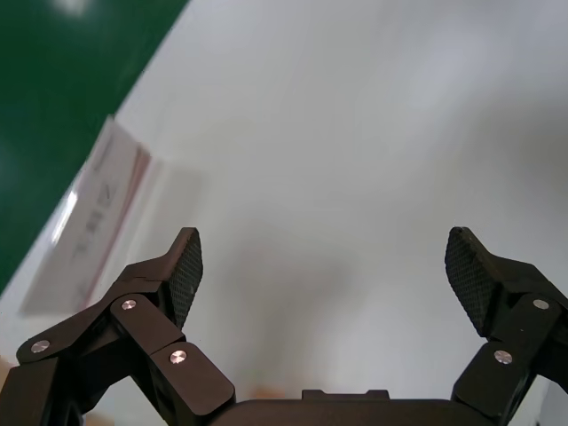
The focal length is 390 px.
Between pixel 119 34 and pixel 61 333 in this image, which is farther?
pixel 119 34

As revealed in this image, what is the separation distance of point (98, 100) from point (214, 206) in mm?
177

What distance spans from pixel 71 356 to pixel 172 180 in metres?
0.319

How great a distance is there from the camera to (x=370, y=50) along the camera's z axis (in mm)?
448

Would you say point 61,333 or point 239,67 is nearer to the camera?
point 61,333

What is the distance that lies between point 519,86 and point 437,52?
10.8 cm

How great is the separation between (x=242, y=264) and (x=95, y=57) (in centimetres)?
28.6

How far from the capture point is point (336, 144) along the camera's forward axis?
16.59 inches

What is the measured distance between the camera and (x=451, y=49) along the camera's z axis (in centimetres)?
45.6

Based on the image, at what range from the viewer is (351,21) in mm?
454

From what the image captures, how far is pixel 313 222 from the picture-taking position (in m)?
0.401

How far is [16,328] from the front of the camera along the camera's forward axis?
361mm

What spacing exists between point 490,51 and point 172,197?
1.348ft

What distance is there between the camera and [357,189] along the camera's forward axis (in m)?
0.413

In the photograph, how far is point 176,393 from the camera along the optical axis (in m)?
0.077

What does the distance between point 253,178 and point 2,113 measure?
10.82 inches

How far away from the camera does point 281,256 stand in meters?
0.391

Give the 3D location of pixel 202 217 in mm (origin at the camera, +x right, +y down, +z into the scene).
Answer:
(-82, 5, 393)

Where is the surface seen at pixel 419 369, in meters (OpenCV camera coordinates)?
(0.133, 0.154, 0.374)

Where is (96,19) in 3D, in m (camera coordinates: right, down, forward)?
(-0.213, -0.220, 0.444)
